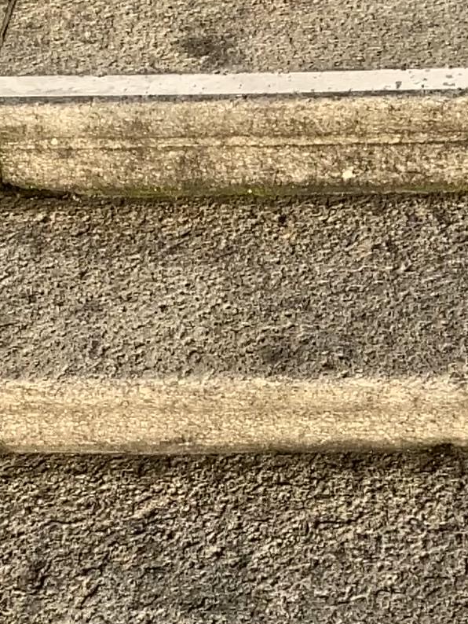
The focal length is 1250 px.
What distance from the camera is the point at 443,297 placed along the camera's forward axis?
135 cm

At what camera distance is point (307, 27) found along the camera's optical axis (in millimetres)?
1550

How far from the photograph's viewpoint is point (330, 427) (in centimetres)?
128

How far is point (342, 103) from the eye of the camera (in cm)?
142

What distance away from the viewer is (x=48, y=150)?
1.45 m

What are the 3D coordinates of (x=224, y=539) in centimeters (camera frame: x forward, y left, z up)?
(125, 1, -23)

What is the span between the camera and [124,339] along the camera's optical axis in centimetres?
129

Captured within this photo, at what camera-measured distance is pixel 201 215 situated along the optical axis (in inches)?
58.5

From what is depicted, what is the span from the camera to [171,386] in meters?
1.24

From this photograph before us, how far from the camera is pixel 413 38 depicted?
152cm
